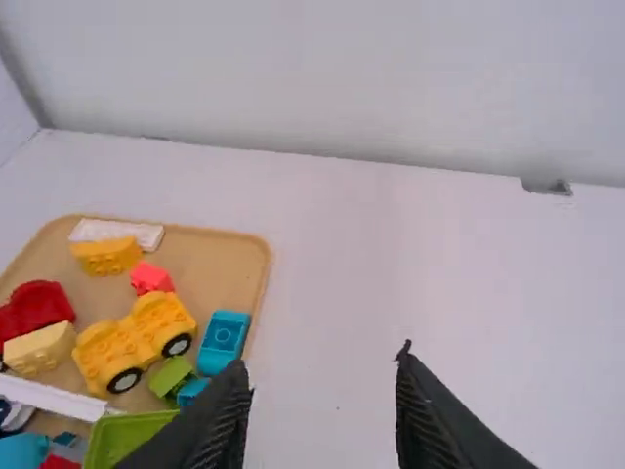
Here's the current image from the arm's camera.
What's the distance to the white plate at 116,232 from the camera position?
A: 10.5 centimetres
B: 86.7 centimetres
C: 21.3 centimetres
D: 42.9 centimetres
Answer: D: 42.9 centimetres
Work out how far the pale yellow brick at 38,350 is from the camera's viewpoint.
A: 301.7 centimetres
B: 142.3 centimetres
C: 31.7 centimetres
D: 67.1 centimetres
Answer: C: 31.7 centimetres
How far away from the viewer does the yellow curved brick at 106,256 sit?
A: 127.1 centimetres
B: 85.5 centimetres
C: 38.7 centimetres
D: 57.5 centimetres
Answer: C: 38.7 centimetres
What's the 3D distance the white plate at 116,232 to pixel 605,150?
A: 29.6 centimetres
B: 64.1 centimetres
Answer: B: 64.1 centimetres
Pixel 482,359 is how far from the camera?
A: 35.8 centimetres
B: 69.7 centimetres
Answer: A: 35.8 centimetres
